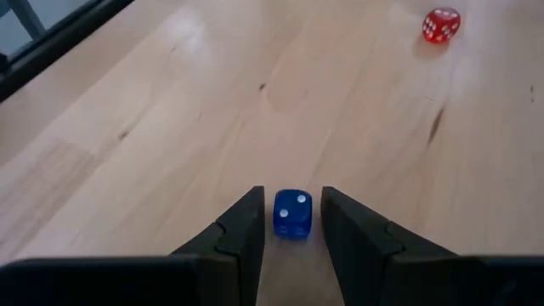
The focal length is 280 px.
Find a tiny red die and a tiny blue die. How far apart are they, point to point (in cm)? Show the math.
Tiny red die: at (441, 25), depth: about 15.4 cm
Tiny blue die: at (293, 213), depth: about 9.7 cm
Difference across the image: about 12.9 cm
Depth difference = 15.4 - 9.7 = 5.7 cm
Straight-line distance = sqrt(difference across the image^2 + depth difference^2) = sqrt(12.9^2 + 5.7^2) = 14.1 cm
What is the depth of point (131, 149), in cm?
13.7
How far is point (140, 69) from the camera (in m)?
0.174
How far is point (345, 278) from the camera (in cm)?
8.2
